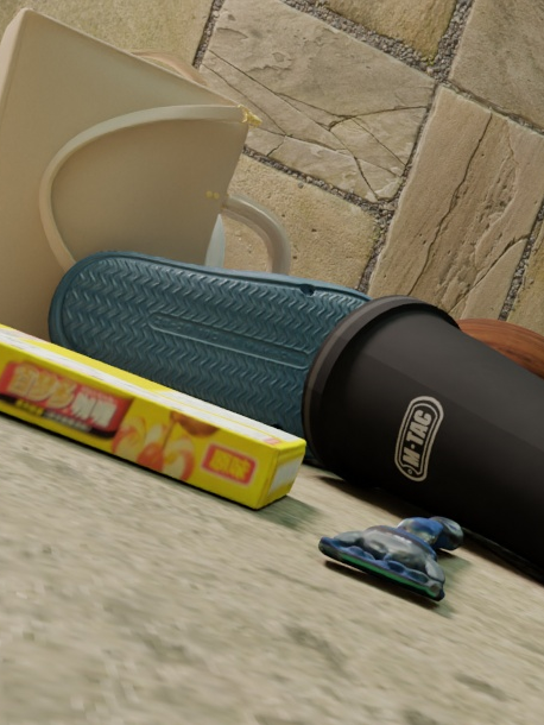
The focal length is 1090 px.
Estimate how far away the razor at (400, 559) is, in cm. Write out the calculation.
Opposite edges: (319, 540), (444, 593)
True size across the line of sight ≈ 5.1 cm
Size in the image = sqrt((444 - 319)^2 + (593 - 540)^2) = 136 px
Depth = focal length * true size / size in the image = 1090 * 5.1 / 136 = 40.9 cm
